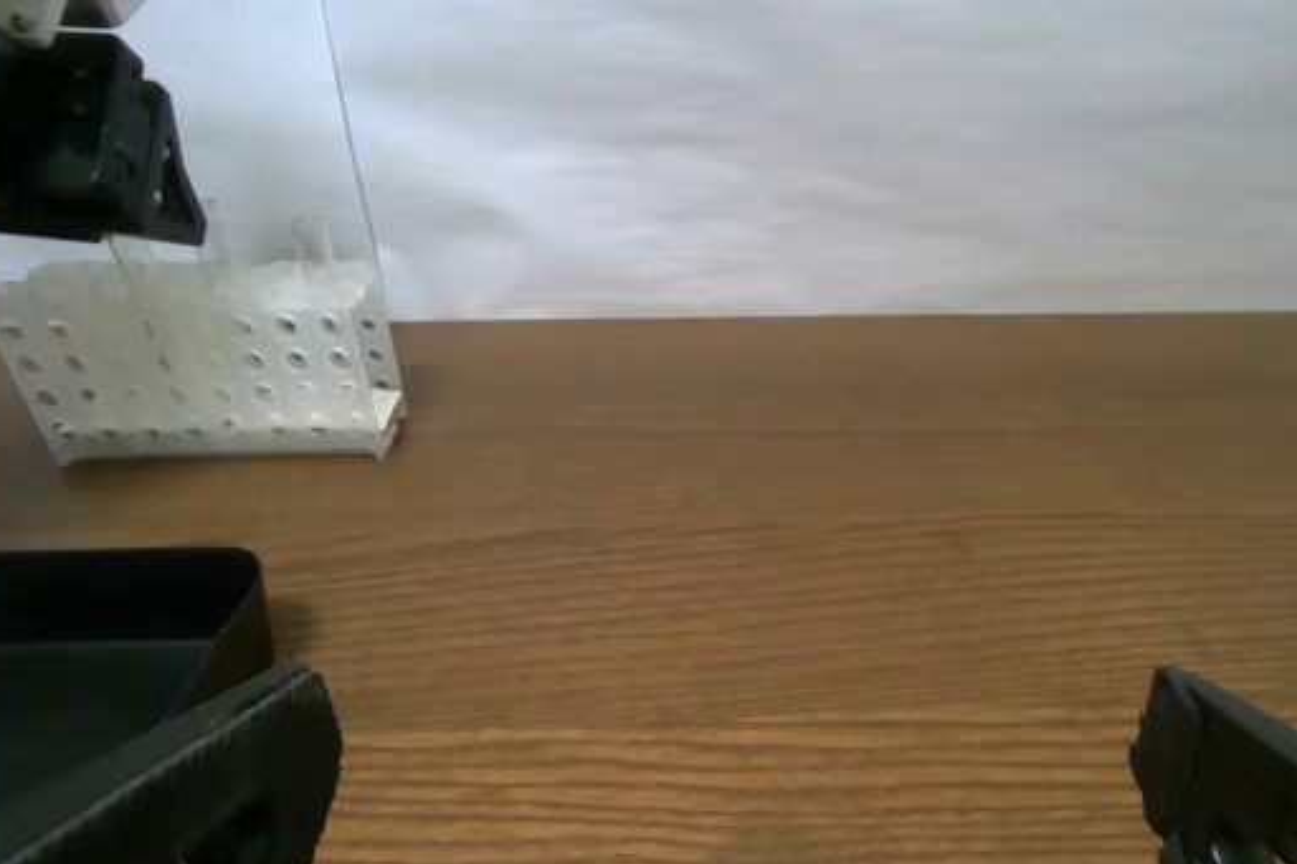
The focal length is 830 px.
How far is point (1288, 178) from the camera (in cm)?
60.1
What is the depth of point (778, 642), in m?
0.342
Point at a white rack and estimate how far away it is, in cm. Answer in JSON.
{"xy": [176, 358], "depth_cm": 42.0}
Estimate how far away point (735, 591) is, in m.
0.368
